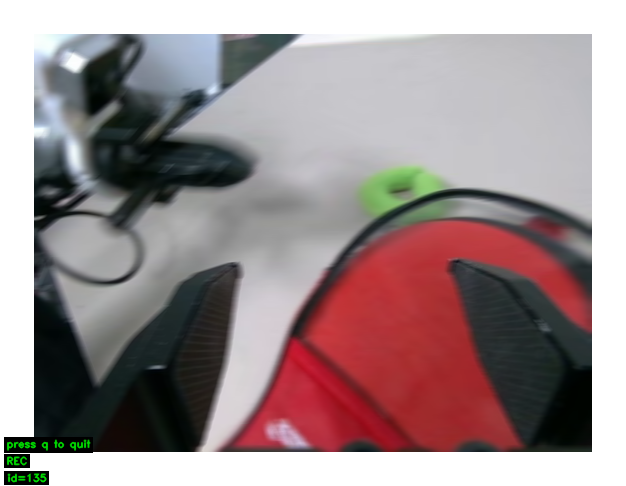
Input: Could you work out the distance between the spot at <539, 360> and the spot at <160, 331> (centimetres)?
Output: 7.3
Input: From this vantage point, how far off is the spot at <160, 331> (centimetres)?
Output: 6.6
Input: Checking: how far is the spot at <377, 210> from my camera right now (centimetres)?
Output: 27.8
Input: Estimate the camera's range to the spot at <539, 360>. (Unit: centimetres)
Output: 6.5
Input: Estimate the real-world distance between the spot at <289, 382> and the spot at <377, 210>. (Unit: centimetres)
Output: 15.0
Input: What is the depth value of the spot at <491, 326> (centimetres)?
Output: 8.3
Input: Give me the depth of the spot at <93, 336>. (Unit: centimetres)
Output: 31.1
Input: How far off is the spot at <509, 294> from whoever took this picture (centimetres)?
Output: 7.5
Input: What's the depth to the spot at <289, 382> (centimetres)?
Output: 20.1
